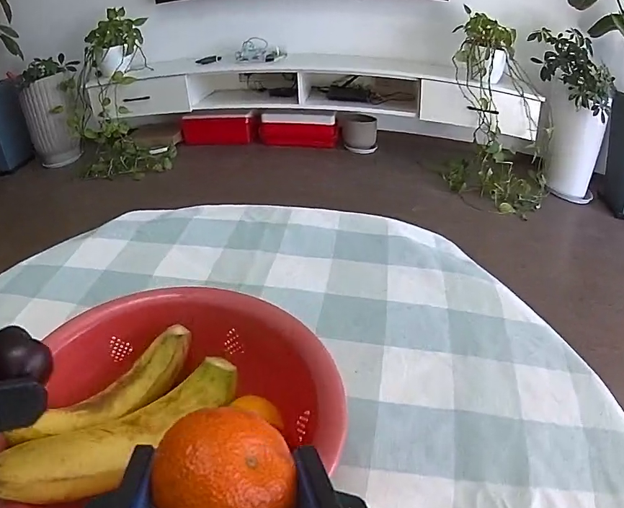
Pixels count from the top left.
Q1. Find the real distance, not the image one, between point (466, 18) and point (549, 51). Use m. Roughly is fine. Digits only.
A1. 0.4

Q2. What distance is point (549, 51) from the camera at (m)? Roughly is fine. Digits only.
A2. 1.6

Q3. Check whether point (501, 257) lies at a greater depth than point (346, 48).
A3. no

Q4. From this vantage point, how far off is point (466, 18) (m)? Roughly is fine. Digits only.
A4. 1.8

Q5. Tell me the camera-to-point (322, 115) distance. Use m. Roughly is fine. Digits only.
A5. 2.0

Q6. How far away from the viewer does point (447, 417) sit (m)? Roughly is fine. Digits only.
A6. 0.3

